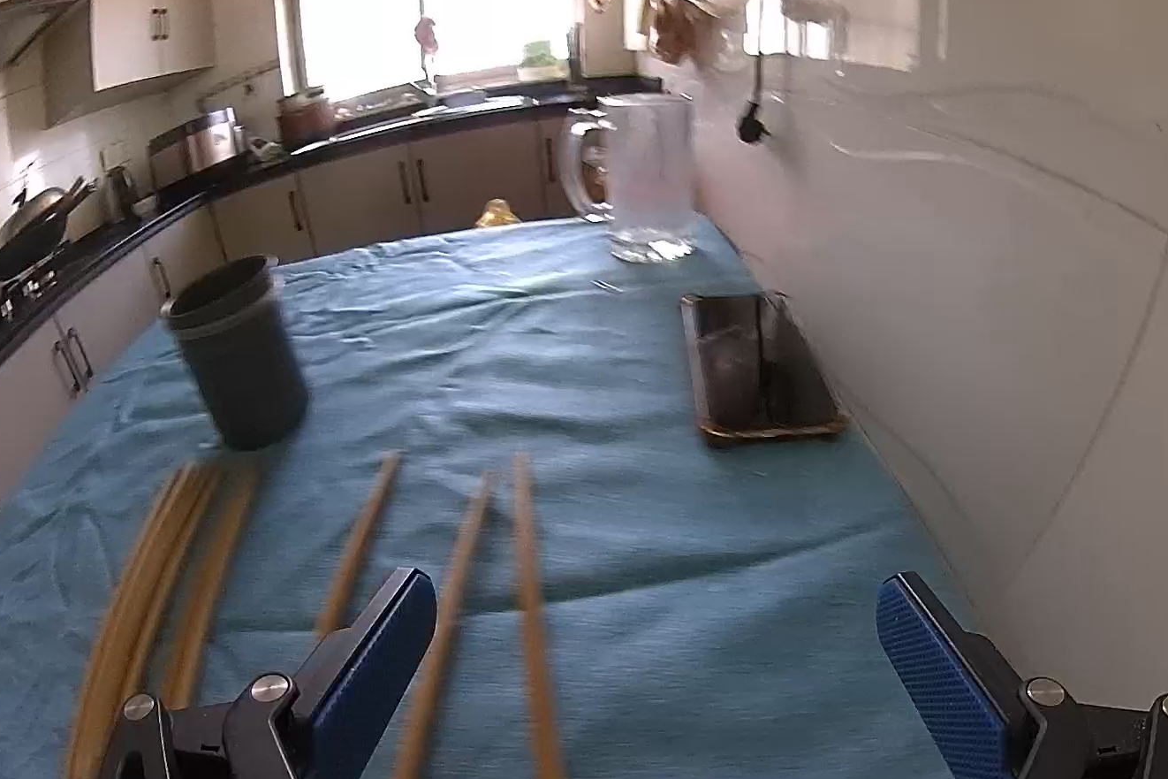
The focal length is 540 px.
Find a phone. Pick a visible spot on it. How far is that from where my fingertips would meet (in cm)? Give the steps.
Where the fingertips would meet: at (660, 566), depth ≈ 12.9 cm
Phone: at (755, 378), depth ≈ 31.1 cm
Ahead = object depth − fingertip depth = 31.1 − 12.9 = 18.2 cm
Right of the fingertips ≈ 5.7 cm
Down from the fingertips ≈ -5.9 cm
Straight-line distance = √(ahead² + right² + down²) = √(18.2² + 5.7² + (-5.9)²) = 20.0 cm
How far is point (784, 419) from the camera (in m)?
0.282
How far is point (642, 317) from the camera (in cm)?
39.2
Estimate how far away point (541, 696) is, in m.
0.169
